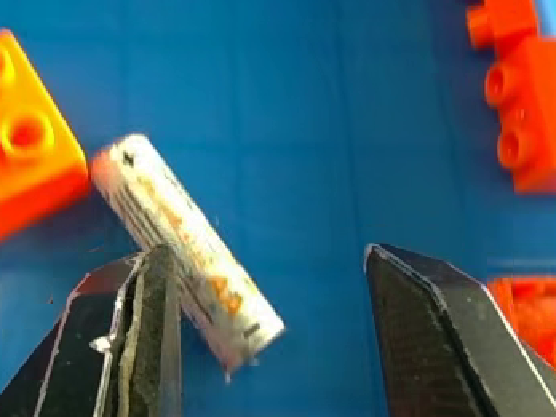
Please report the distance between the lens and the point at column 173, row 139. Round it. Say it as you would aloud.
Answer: fourteen centimetres
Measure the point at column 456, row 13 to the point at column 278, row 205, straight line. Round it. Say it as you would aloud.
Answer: seven centimetres
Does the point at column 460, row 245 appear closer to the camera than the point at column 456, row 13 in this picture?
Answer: yes
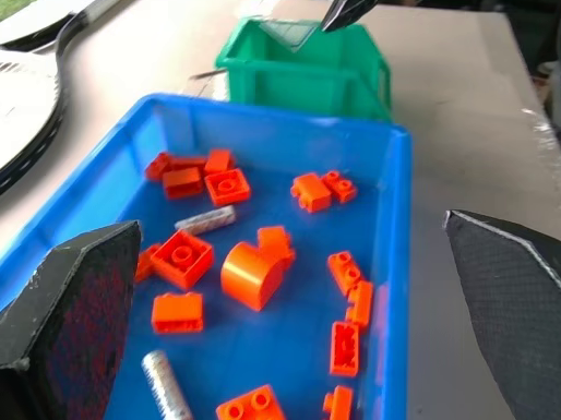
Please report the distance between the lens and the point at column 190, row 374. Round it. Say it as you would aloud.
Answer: twenty-four centimetres
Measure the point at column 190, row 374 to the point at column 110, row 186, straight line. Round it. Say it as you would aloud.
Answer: sixteen centimetres
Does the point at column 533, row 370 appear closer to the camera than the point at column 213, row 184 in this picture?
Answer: yes
